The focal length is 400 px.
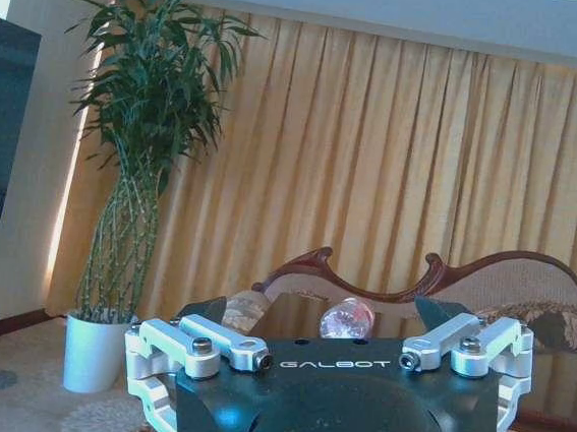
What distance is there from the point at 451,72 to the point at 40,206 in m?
2.775

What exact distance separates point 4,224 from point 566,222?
133.76 inches

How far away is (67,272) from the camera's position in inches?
108.30

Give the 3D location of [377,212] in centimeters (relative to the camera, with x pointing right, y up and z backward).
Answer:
(58.2, 2.1, -261.8)

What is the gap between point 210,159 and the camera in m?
2.707

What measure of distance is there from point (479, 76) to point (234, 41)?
166.9 centimetres

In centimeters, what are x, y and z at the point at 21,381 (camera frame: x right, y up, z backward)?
(-125.8, -78.4, -192.9)

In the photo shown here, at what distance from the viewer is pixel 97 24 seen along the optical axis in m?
2.129

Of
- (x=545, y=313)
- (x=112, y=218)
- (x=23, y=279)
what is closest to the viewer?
(x=545, y=313)

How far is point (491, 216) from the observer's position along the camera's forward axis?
101.95 inches

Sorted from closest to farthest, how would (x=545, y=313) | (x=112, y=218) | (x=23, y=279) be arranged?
(x=545, y=313) < (x=112, y=218) < (x=23, y=279)

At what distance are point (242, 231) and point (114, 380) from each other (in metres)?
1.128

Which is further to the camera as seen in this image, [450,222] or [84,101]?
[450,222]

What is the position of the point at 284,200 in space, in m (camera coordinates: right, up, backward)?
(-0.026, 0.102, -2.664)

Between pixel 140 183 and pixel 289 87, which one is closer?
pixel 140 183

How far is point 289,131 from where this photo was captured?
2.678 m

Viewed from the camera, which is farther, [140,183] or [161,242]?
[161,242]

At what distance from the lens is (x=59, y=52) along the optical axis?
7.936 feet

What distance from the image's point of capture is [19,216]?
238.9 centimetres

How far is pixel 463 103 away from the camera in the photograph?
8.397ft

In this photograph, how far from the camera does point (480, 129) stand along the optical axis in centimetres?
259.4

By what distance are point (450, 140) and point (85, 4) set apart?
245.7 centimetres

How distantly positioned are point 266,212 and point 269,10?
1351 millimetres
